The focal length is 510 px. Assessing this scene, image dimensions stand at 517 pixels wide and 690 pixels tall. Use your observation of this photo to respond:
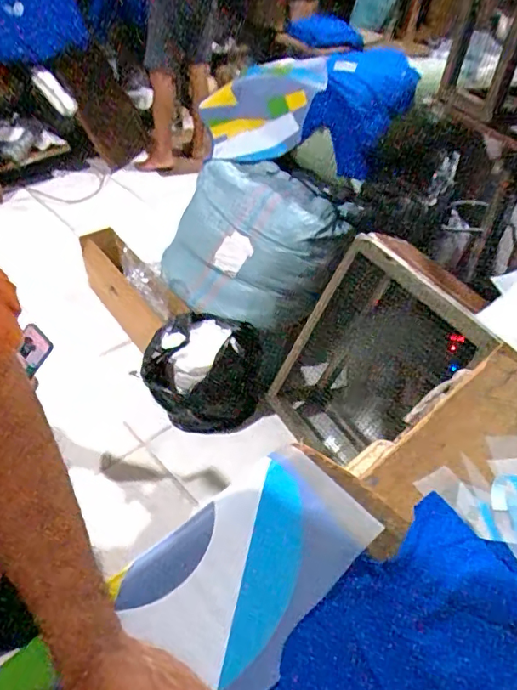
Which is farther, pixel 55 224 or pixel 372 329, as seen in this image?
pixel 55 224

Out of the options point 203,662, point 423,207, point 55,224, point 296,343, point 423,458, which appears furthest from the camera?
point 55,224

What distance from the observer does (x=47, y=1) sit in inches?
88.60

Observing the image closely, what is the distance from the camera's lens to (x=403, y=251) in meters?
1.292

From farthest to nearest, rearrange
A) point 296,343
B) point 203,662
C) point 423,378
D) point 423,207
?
1. point 423,207
2. point 296,343
3. point 423,378
4. point 203,662

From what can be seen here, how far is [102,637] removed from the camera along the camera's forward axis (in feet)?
1.300

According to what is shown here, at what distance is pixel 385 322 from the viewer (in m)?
1.380

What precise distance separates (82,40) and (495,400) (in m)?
2.592

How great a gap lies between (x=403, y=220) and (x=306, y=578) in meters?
1.698

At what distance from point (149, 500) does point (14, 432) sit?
47.16 inches

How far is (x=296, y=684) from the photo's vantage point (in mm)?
443

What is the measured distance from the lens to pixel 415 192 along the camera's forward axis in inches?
69.94

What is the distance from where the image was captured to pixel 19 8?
2.220 m

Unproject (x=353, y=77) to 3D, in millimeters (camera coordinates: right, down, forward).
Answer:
(267, -752, 1425)

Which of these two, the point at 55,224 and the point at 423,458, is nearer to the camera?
the point at 423,458

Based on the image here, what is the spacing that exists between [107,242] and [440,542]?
63.56 inches

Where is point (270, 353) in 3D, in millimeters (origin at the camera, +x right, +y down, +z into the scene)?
(38, 27, 1579)

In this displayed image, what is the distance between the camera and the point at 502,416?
679 millimetres

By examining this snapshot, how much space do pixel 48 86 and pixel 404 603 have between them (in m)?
2.631

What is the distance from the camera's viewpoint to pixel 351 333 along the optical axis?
1.480 meters

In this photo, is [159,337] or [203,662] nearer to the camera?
[203,662]

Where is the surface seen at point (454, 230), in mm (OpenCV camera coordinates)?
(746, -436, 1941)

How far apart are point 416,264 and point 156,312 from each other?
2.845ft
